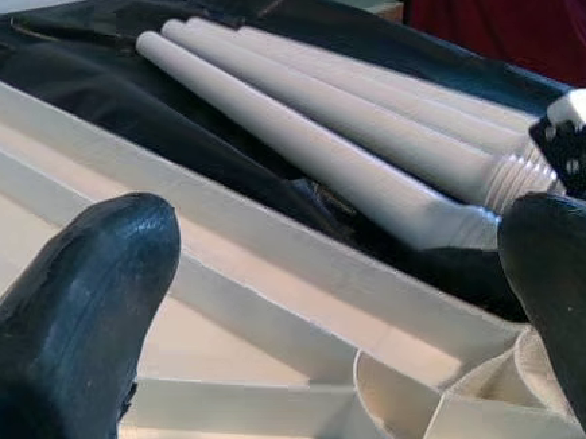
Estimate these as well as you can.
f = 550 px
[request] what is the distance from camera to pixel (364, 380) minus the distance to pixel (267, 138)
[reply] about -18.3cm
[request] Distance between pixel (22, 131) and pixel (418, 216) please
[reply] about 25.3cm
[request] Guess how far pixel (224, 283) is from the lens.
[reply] about 25.0cm
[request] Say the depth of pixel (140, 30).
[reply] about 54.6cm
